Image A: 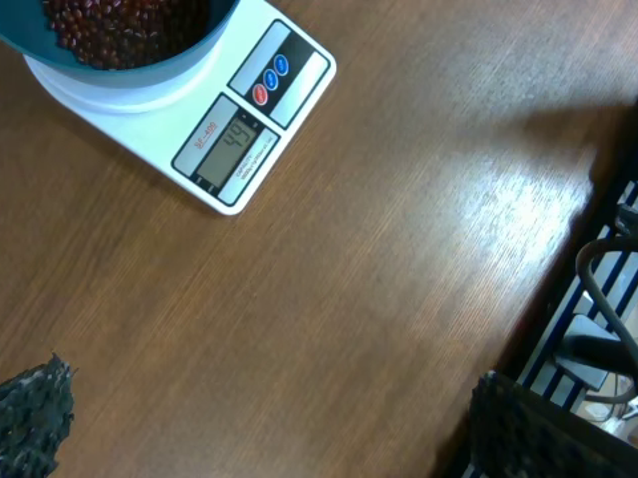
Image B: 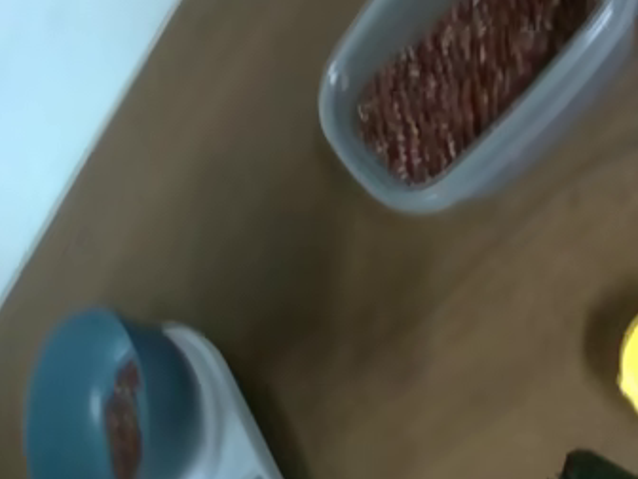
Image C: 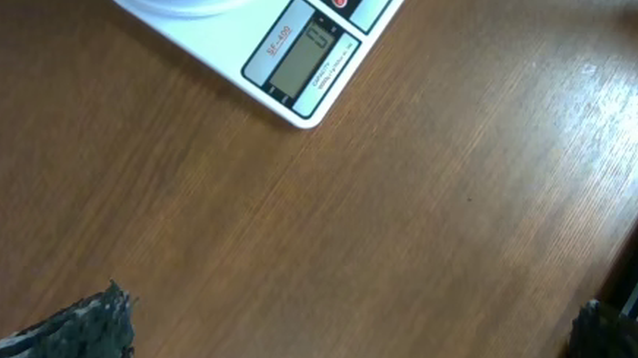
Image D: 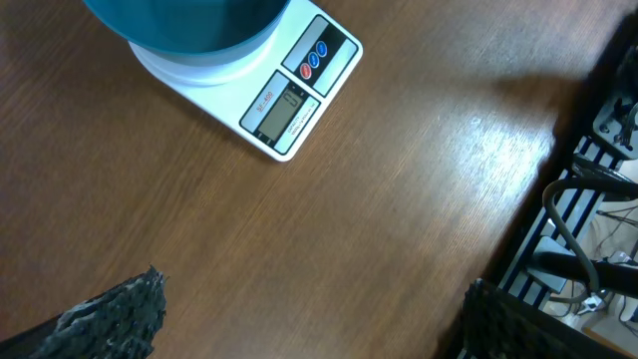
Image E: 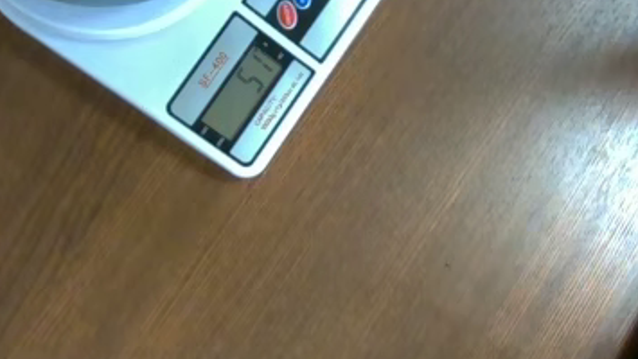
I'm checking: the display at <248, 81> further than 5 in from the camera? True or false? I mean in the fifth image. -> true
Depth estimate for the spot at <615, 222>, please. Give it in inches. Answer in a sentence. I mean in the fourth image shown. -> The camera is 14.8 in from the spot at <615, 222>.
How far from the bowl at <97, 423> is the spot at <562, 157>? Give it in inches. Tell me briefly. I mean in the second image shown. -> Straight line: 16.1 in.
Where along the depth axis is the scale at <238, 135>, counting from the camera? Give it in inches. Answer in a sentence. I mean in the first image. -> The camera is 12.6 in from the scale at <238, 135>.
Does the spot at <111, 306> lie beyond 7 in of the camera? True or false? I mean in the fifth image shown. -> true
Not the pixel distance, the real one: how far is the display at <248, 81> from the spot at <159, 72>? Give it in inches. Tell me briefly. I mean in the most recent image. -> Somewhere around 1.9 in.
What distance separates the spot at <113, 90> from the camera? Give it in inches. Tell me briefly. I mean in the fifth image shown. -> Looks like 12.3 in.
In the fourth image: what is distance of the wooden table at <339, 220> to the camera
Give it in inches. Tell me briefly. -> Looks like 13.6 in.
